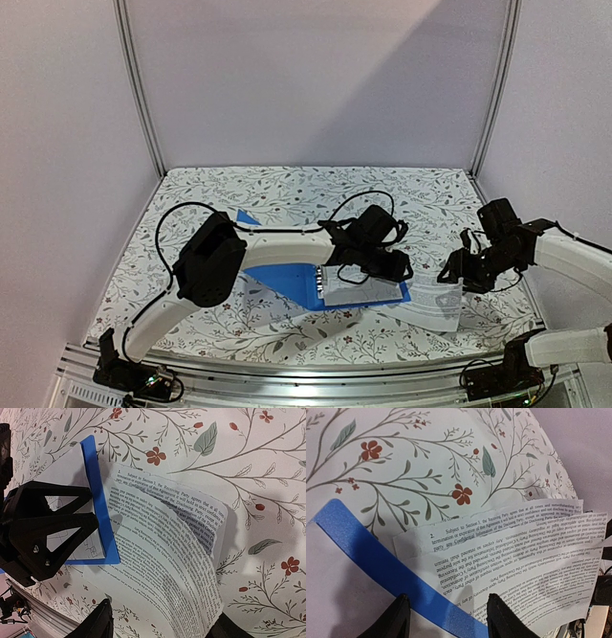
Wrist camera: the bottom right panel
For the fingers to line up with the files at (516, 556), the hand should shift 2.3 inches right.
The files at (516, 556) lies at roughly 5.6 inches from the camera.
